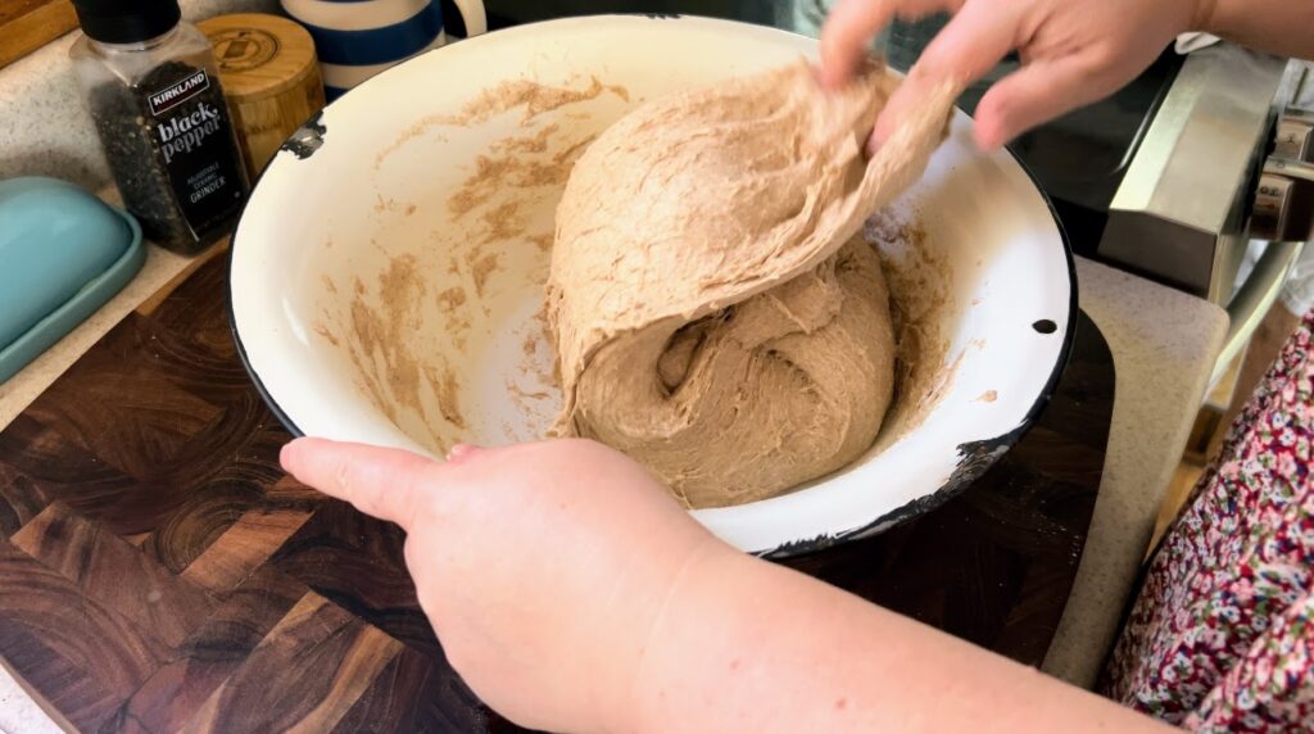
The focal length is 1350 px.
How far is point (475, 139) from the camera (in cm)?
68.2
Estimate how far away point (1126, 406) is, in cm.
67.2
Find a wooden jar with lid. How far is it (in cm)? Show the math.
Pixel: (264, 78)
Edges: (253, 13), (277, 150)
Apparent span = √((277 - 253)² + (150 - 13)²) = 139 px
Physical span ≈ 7.6 cm
Depth = focal length · physical span / apparent span = 1350 · 7.6 / 139 = 73.8 cm
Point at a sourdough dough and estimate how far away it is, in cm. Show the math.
Pixel: (733, 281)
Edges: (670, 486), (801, 60)
Apparent span = √((801 - 670)² + (486 - 60)²) = 446 px
Physical span ≈ 20.3 cm
Depth = focal length · physical span / apparent span = 1350 · 20.3 / 446 = 61.4 cm
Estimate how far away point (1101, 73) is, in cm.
55.9
